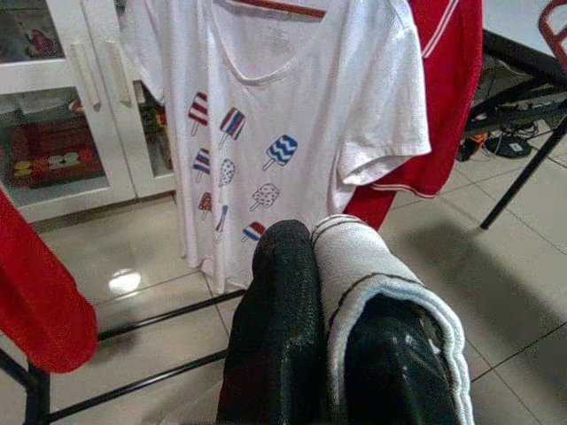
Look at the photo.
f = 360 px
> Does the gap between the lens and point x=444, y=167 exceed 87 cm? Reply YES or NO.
NO.
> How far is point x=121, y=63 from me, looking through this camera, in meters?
0.804 m.
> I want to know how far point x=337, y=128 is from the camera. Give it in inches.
17.5 in.
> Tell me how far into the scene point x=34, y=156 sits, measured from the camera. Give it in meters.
0.928 m.
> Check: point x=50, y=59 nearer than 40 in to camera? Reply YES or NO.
YES.
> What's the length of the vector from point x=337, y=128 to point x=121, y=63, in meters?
0.607 m.
